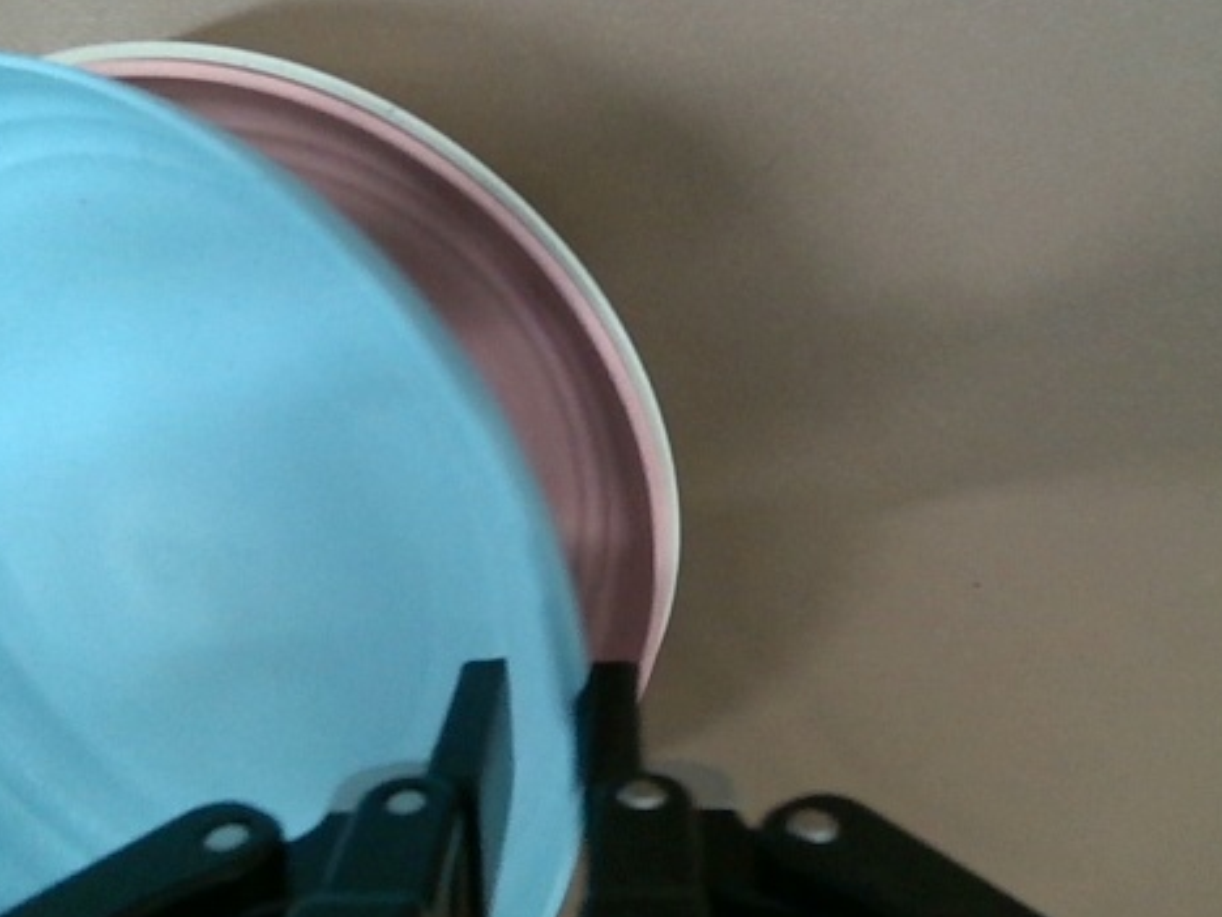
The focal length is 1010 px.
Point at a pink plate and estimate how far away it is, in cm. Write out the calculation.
Location: (507, 286)
Endpoints: (215, 48), (677, 557)
Size in pixels = √((677 - 215)² + (557 - 48)²) = 687 px
Actual size ≈ 13.3 cm
Distance = focal length × actual size / size in pixels = 1010 × 13.3 / 687 = 19.6 cm
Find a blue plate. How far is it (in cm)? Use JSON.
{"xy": [157, 510], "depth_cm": 18.1}
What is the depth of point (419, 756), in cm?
18.0
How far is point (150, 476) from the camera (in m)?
0.18
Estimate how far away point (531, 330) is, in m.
0.20
